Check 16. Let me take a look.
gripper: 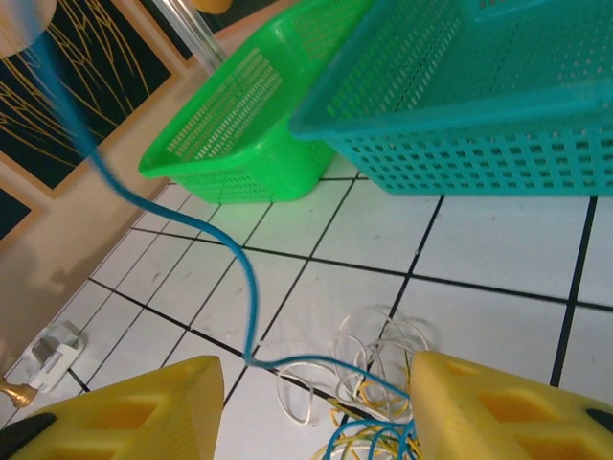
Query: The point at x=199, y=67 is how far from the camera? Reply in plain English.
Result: In this image, the depth of the point at x=199, y=67 is roughly 769 mm.
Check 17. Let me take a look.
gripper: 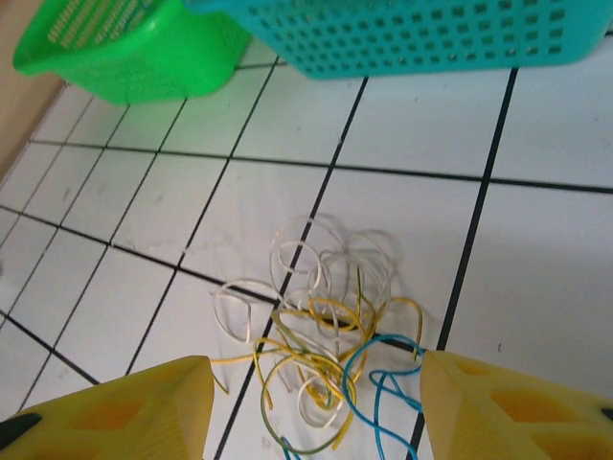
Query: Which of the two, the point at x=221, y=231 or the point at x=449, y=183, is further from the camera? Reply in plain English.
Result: When the point at x=221, y=231 and the point at x=449, y=183 are compared by camera distance, the farther is the point at x=221, y=231.
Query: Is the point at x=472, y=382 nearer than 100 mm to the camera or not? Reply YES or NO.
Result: YES
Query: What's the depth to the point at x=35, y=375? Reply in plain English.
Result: The point at x=35, y=375 lies at roughly 318 mm from the camera.
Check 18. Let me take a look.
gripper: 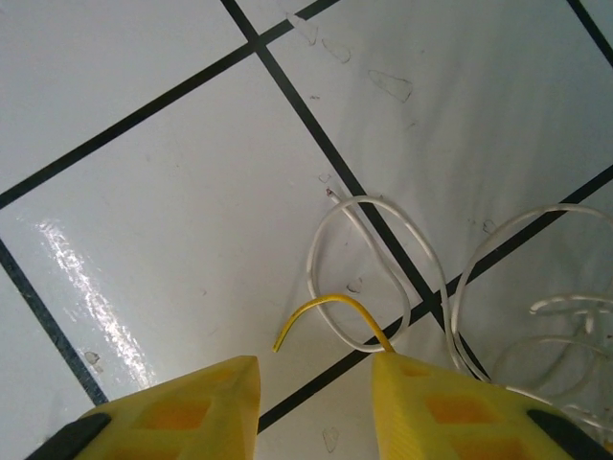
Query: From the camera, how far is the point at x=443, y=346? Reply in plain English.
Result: The point at x=443, y=346 appears at a camera distance of 120 mm.
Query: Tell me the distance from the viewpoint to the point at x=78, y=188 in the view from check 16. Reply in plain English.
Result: The range from the camera to the point at x=78, y=188 in the view from check 16 is 631 mm.
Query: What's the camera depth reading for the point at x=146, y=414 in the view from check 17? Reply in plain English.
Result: Relative to the camera, the point at x=146, y=414 in the view from check 17 sits at a depth of 65 mm.
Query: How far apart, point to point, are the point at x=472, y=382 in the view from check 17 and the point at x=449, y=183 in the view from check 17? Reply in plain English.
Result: The estimated distance from the point at x=449, y=183 in the view from check 17 to the point at x=472, y=382 in the view from check 17 is 164 mm.
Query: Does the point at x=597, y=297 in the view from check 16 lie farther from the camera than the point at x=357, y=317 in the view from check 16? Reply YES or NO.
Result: NO
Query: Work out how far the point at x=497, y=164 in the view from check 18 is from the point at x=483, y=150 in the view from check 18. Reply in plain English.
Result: The actual distance between the point at x=497, y=164 in the view from check 18 and the point at x=483, y=150 in the view from check 18 is close to 7 mm.
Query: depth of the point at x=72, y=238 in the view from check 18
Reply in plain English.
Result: From the lens, the point at x=72, y=238 in the view from check 18 is about 114 mm away.
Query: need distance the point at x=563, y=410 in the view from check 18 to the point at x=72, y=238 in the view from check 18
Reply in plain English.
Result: Measured point to point, the point at x=563, y=410 in the view from check 18 and the point at x=72, y=238 in the view from check 18 are 164 mm apart.
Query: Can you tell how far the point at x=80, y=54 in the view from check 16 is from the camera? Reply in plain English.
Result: The point at x=80, y=54 in the view from check 16 sits 621 mm from the camera.
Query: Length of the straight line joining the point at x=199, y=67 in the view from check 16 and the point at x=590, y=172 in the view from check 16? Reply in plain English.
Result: The actual distance between the point at x=199, y=67 in the view from check 16 and the point at x=590, y=172 in the view from check 16 is close to 738 mm.
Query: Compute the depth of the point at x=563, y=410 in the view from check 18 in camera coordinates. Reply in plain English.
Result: The point at x=563, y=410 in the view from check 18 lies at roughly 121 mm from the camera.
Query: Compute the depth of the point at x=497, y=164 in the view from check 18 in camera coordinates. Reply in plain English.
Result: In camera coordinates, the point at x=497, y=164 in the view from check 18 has a depth of 124 mm.
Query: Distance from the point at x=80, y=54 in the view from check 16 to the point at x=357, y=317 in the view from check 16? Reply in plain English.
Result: The real-world distance between the point at x=357, y=317 in the view from check 16 and the point at x=80, y=54 in the view from check 16 is approximately 646 mm.
